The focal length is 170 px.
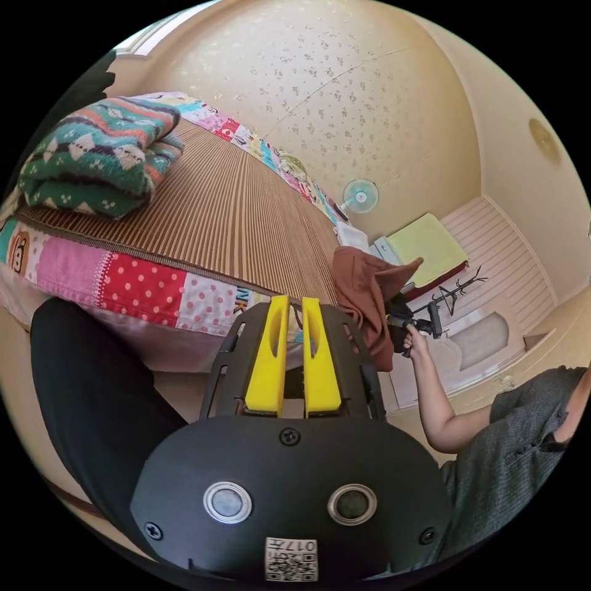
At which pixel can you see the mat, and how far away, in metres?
(234, 209), 0.422 metres

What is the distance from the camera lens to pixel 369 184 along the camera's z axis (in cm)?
156.6

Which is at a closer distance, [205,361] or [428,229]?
[205,361]

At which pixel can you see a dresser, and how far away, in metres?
(431, 240), 2.194 metres

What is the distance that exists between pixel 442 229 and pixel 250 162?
2952 mm

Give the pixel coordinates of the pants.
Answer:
(363, 295)

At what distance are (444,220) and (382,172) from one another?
1.761 meters

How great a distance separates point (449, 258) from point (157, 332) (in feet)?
10.271

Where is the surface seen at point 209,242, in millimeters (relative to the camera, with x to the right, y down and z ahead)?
(-179, -118, 309)

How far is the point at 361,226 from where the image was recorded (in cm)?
245.9

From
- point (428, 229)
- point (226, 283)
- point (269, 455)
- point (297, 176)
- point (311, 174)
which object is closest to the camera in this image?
point (269, 455)

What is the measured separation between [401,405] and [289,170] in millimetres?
3525

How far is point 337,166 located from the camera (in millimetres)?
1629

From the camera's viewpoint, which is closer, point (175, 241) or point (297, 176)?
point (175, 241)

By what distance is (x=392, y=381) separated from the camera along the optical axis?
8.544 feet

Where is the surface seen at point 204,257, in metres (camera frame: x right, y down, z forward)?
(-0.170, -0.080, 0.283)

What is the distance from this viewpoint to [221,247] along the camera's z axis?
32.8 cm

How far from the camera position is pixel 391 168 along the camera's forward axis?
5.388 ft

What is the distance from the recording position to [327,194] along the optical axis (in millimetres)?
1927

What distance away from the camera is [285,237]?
0.568m

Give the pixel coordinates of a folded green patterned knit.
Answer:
(98, 160)
